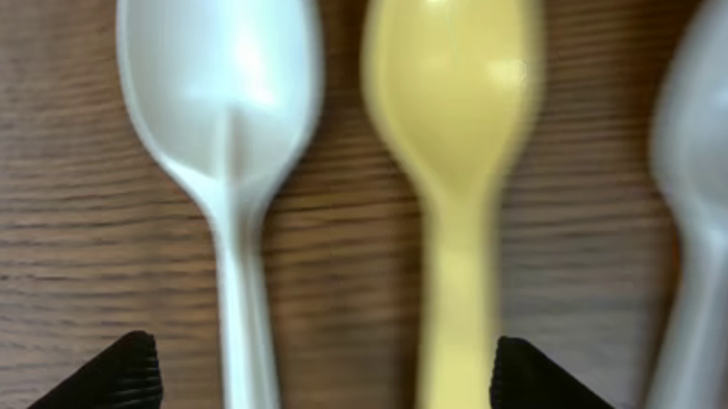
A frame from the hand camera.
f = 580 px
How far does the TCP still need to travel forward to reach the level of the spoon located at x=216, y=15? 38 millimetres
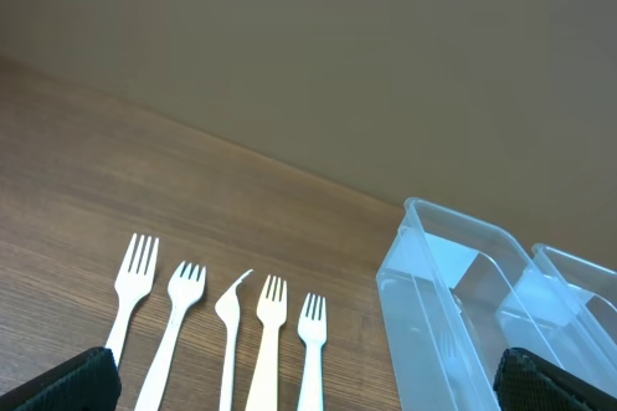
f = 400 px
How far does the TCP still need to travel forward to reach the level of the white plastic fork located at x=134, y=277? 200 millimetres
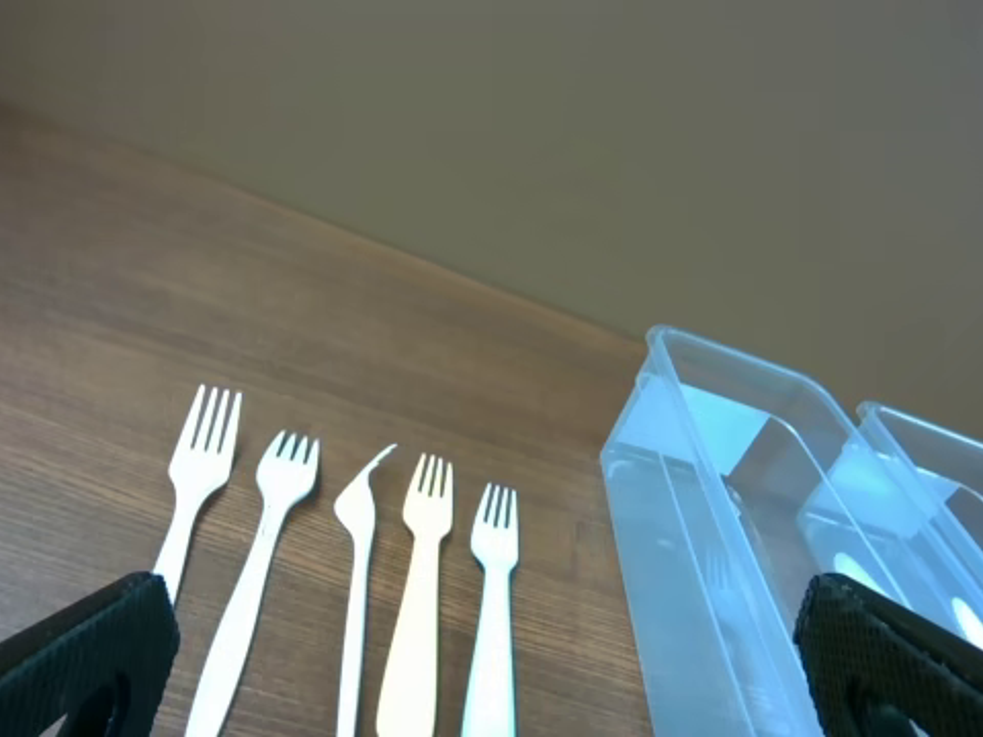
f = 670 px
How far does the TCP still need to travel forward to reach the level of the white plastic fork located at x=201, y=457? 200 millimetres
